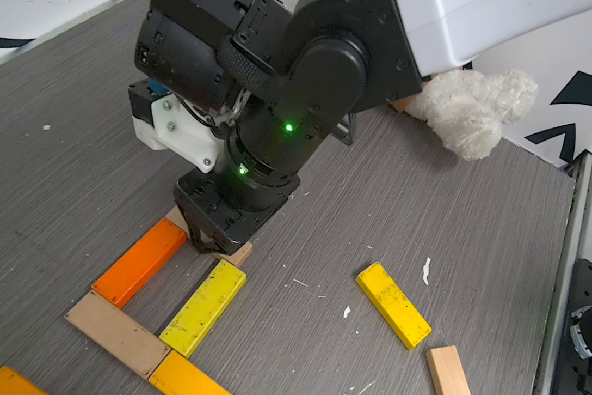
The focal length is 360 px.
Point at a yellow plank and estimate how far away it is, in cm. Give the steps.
Position in the image: (399, 312)
Endpoints: (365, 270), (421, 340)
Apparent span = √((421 - 365)² + (340 - 270)²) = 90 px
Real span ≈ 9.0 cm
Distance from the camera = focal length · real span / apparent span = 360 · 9.0 / 90 = 36.0 cm
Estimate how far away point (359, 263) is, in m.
0.42
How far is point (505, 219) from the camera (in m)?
0.49
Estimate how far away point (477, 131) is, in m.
0.45
